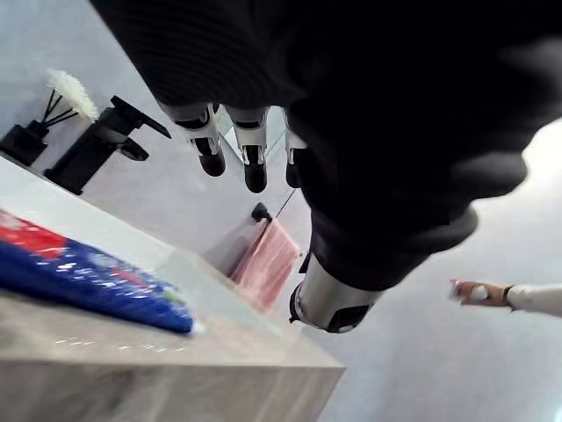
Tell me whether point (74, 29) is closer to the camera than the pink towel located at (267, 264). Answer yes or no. yes
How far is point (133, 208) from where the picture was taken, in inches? 20.8 in
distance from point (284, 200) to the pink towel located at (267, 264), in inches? 9.0 in
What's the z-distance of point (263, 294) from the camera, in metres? 0.912 m
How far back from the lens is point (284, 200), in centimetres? 93.5 cm
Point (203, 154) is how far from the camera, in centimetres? 14.5 cm
